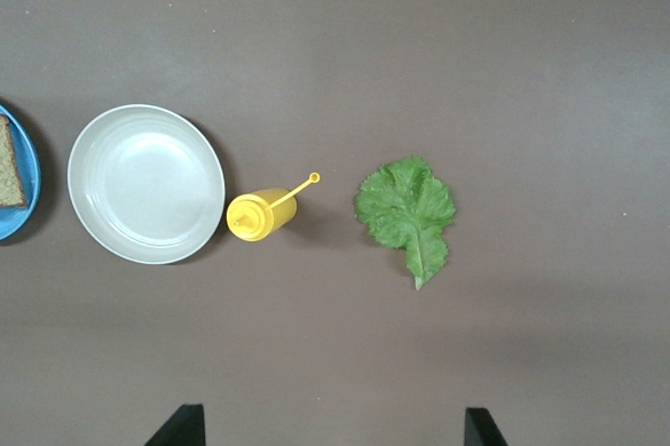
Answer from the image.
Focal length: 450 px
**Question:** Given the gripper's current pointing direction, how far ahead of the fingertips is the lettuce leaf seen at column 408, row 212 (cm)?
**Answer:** 41

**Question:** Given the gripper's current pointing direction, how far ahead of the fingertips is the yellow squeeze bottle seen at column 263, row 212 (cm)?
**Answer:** 28

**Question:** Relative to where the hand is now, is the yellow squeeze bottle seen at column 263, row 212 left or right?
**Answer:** left

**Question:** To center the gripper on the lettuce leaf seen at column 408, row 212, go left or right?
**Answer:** right

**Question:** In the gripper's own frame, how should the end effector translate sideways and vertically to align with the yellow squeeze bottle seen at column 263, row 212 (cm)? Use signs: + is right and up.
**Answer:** (-9, 7)

